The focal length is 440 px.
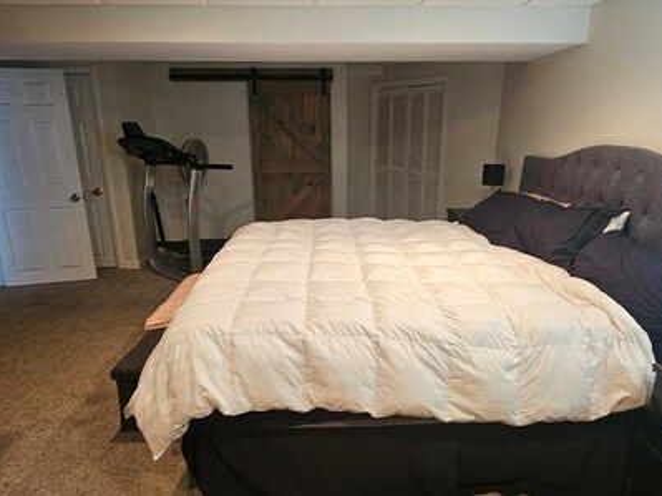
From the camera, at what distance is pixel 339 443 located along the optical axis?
160 cm

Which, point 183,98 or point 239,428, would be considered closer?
point 239,428

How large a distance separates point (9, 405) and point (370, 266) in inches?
80.0

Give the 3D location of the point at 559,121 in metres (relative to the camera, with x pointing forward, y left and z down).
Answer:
(2.97, -1.58, -0.87)

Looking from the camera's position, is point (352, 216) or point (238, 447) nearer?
point (238, 447)

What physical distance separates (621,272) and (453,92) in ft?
9.74

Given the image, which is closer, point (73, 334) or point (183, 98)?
point (73, 334)

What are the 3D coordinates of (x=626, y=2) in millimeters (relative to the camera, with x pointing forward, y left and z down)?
(2329, -1607, -1333)

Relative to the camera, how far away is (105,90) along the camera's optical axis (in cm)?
416

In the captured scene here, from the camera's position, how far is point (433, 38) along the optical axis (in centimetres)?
271

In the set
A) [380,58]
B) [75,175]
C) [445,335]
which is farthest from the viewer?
[75,175]

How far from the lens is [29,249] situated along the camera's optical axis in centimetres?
406

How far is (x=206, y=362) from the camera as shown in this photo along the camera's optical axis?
1.50m

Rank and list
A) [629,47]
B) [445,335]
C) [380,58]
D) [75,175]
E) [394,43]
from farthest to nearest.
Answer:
[75,175] → [380,58] → [394,43] → [629,47] → [445,335]

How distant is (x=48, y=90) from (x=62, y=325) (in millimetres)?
2050

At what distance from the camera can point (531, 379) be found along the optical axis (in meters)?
1.51

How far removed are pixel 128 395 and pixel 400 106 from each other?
4174 millimetres

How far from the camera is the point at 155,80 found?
16.1 feet

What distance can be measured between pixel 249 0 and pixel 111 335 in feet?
7.75

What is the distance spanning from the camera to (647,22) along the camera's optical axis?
217cm

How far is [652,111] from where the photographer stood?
2136 mm

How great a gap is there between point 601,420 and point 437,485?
2.16 ft

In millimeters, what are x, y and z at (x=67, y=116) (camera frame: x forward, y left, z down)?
(3886, 2302, -1148)
